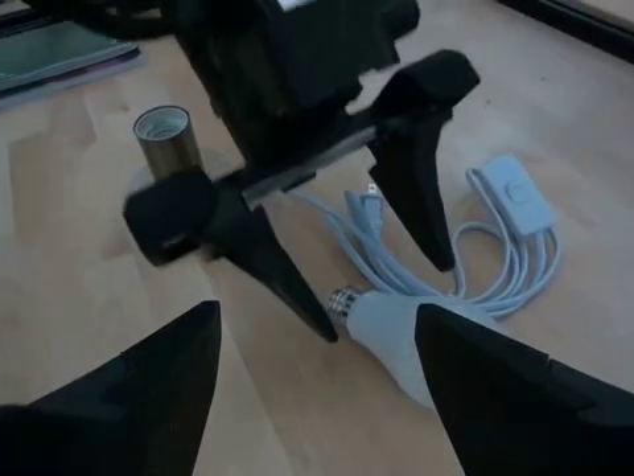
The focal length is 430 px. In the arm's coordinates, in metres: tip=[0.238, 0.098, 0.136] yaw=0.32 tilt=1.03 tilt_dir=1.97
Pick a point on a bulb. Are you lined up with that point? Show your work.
Bulb: at (378, 315)
Going straight down, the gripper lands at: (333, 449)
Error right in the picture ≈ 0.030 m
Error up in the picture ≈ 0.066 m
Picture right, in the arm's axes = (cos(yaw), sin(yaw)) = (cos(0.32), sin(0.32)) = (0.949, 0.315)
Picture up, in the arm's axes = (-sin(yaw), cos(yaw)) = (-0.315, 0.949)
Move = error right × picture right + error up × picture up = 0.030 × (0.949, 0.315) + 0.066 × (-0.315, 0.949) = (0.008, 0.072) m
New position = tip + move = (0.238, 0.098) + (0.008, 0.072) = (0.246, 0.170) m
Length of the move = √(0.008² + 0.072²) = 0.072 m
Lined up (within 0.02 m)? 0.072 ≥ 0.02, so no
